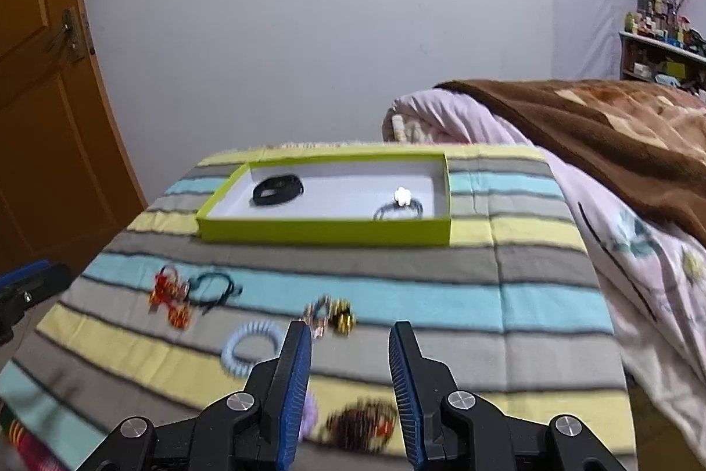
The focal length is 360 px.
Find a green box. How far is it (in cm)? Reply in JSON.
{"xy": [319, 232], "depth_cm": 35.5}
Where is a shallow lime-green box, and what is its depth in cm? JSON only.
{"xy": [344, 185], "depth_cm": 46.1}
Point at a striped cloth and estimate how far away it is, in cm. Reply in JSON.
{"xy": [509, 305], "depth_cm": 26.6}
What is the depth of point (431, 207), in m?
0.394
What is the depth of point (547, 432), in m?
0.067
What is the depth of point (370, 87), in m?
1.396
